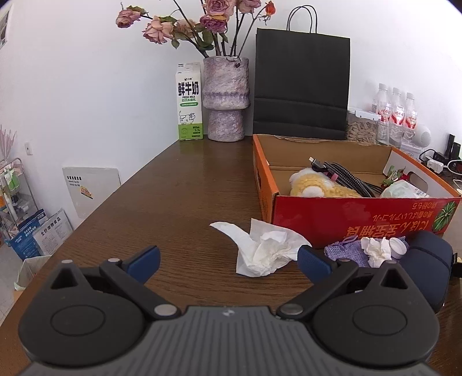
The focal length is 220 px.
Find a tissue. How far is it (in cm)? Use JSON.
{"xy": [270, 245], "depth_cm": 19.6}
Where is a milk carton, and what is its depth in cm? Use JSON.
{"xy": [188, 85], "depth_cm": 54.4}
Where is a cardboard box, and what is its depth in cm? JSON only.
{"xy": [324, 221], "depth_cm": 20.2}
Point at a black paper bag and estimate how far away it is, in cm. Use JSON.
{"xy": [302, 71], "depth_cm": 46.6}
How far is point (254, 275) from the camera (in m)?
0.195
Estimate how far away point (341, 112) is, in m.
0.487
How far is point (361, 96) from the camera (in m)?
0.546
